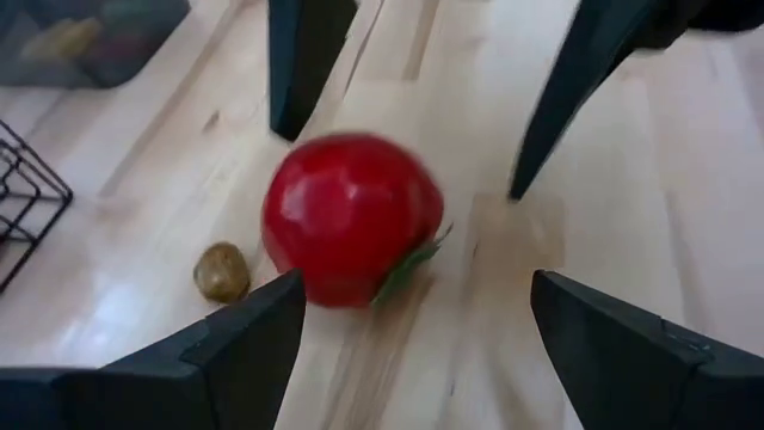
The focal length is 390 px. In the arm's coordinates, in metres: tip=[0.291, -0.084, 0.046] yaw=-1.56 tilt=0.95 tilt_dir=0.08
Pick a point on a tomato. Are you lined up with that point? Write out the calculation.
Tomato: at (353, 197)
Where the gripper would land if lowered vertically: (424, 345)
Gap right in the image ≈ -0.019 m
Gap up in the image ≈ 0.026 m
Image right, in the arm's axes = (cos(yaw), sin(yaw)) = (cos(-1.56), sin(-1.56)) = (0.011, -1.000)
Image up, in the arm's axes = (-sin(yaw), cos(yaw)) = (1.000, 0.011)
Move = gap right × image right + gap up × image up = -0.019 × (0.011, -1.000) + 0.026 × (1.000, 0.011) = (0.026, 0.019) m
Target = tip + move = (0.291, -0.084) + (0.026, 0.019) = (0.317, -0.065) m
Distance to move = √(0.026² + 0.019²) = 0.032 m
Lined up (within 0.02 m)? 0.032 ≥ 0.02, so no
